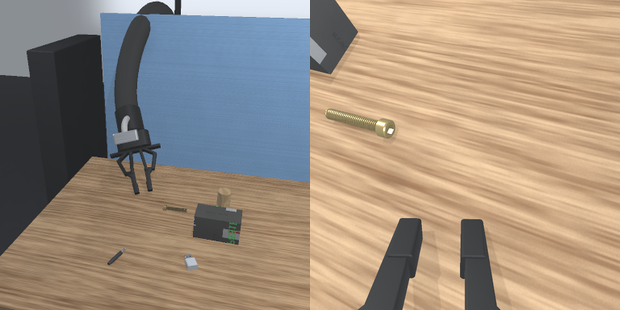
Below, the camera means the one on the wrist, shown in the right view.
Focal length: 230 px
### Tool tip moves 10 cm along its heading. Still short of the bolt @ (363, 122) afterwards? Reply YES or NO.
NO.

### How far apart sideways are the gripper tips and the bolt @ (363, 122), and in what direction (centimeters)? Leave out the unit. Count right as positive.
-5.5

